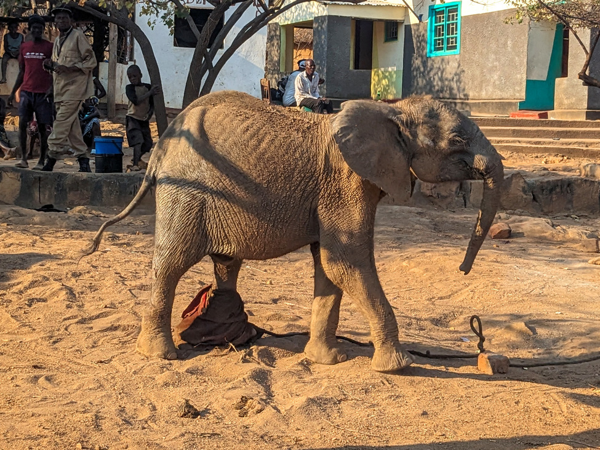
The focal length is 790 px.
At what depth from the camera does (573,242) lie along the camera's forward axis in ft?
31.0

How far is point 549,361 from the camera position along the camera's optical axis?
5.63m

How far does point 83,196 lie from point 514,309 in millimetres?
5669

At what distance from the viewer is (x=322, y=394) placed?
4.58 meters

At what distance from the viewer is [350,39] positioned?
77.0 feet

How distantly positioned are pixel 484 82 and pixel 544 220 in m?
10.5

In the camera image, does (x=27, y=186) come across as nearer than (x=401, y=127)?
No

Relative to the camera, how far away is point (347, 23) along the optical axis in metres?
23.3

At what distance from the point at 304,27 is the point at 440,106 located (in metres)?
22.7

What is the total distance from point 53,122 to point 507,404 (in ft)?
26.3

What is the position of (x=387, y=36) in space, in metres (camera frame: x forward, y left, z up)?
(24.29, -2.67, 5.77)

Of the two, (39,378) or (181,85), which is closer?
(39,378)

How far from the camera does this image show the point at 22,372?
4.68 metres

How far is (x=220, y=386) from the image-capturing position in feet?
15.3

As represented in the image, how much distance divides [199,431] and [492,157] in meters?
2.32

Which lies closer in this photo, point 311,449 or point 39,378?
point 311,449

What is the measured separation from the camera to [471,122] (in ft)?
15.8

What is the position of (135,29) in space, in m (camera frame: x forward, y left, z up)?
(11.94, 2.50, 2.98)

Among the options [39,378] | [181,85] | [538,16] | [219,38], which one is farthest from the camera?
[181,85]

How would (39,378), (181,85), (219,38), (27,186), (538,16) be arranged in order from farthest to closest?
(181,85) → (538,16) → (219,38) → (27,186) → (39,378)

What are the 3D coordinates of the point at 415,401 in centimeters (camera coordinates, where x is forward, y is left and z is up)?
(457, -66, -102)

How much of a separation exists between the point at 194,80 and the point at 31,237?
16.4ft

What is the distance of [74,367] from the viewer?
4.86 m
